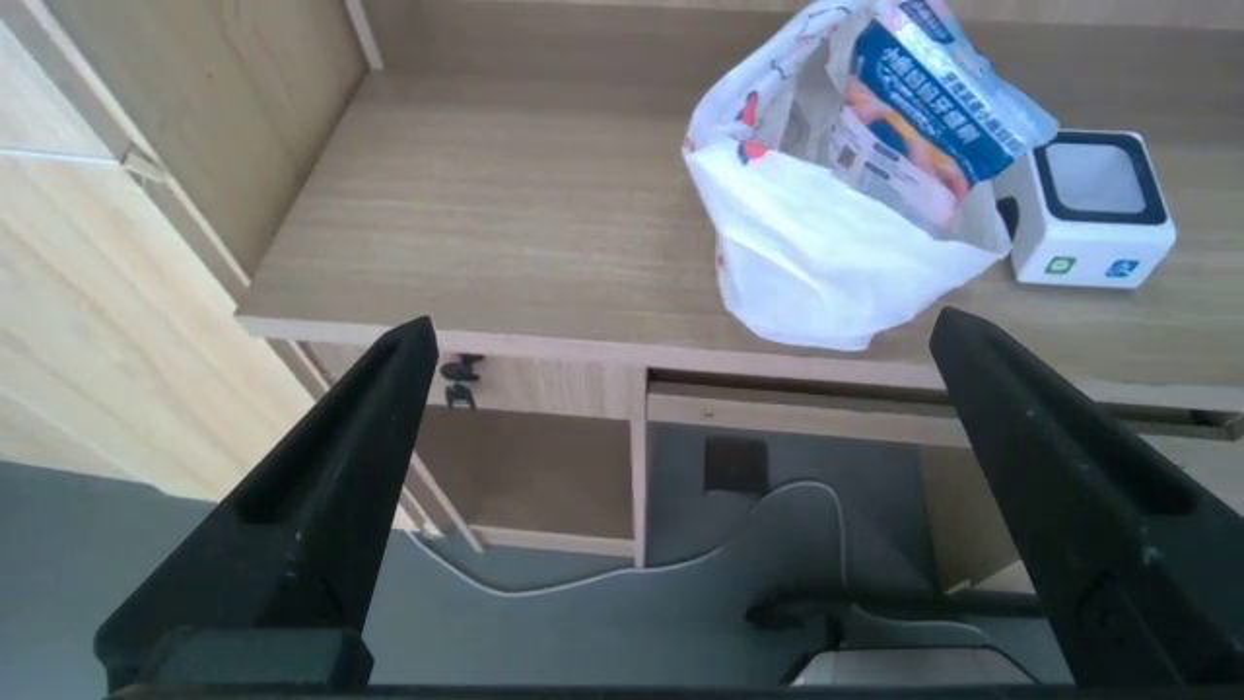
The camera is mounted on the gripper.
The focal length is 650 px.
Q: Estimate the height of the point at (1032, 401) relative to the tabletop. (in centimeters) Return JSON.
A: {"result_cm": 30.0}
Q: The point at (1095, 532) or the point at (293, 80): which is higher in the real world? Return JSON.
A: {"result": "point at (1095, 532)"}
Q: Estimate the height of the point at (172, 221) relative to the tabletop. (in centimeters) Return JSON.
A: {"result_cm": 5.0}
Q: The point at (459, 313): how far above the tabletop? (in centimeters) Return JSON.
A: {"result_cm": 0.0}
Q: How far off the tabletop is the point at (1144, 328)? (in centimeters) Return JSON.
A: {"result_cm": 0.0}
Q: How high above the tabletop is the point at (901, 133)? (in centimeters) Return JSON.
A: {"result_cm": 11.6}
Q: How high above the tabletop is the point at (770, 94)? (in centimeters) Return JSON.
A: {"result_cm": 8.2}
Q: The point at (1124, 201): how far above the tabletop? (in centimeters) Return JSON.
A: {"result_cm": 5.9}
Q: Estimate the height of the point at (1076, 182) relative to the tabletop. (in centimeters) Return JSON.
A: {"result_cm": 6.1}
